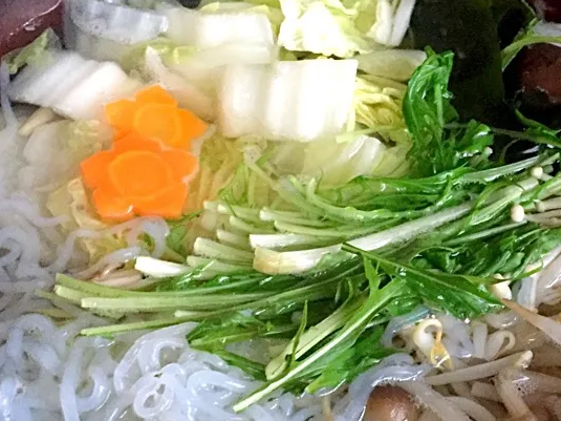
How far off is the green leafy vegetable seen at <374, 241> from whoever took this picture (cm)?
~32.1 cm

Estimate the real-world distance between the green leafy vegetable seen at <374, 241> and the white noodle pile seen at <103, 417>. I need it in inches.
~3.3 in

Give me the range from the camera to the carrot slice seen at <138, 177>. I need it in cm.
~34.1 cm

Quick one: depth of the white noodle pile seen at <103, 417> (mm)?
~317 mm

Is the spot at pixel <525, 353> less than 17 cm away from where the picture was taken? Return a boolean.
false

